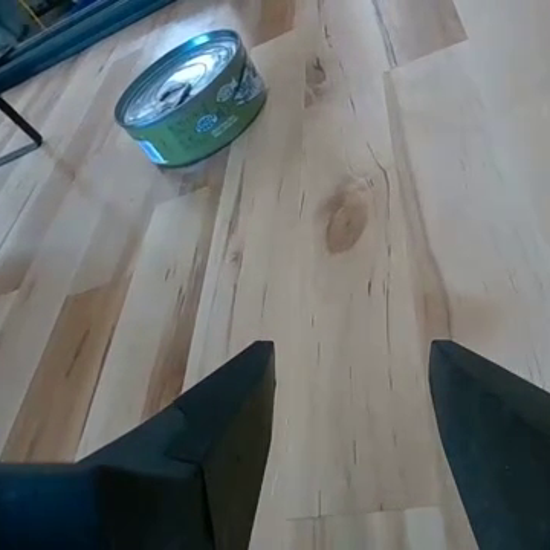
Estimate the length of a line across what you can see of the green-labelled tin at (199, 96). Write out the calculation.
Physical size ≈ 7.9 cm
Endpoints: (135, 140), (253, 61)
Size in the image = √((253 - 135)² + (140 - 61)²) = 142 px
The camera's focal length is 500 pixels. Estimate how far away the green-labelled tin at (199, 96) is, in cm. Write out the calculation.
Distance = focal length · physical size / size in the image = 500 · 7.9 / 142 = 27.8 cm
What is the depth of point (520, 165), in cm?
17.5
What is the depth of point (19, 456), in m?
0.20
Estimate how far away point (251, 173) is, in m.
0.25
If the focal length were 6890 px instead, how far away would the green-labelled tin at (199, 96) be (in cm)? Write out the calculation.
Distance = focal length · physical size / size in the image = 6890 · 7.9 / 142 = 383.3 cm
